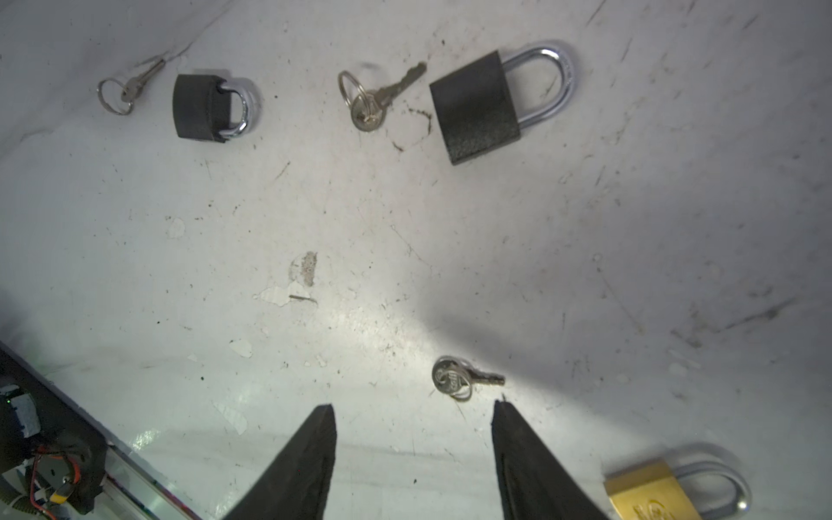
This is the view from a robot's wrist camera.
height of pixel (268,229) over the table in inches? About 0.0 inches.
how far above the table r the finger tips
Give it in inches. About 1.8 inches.
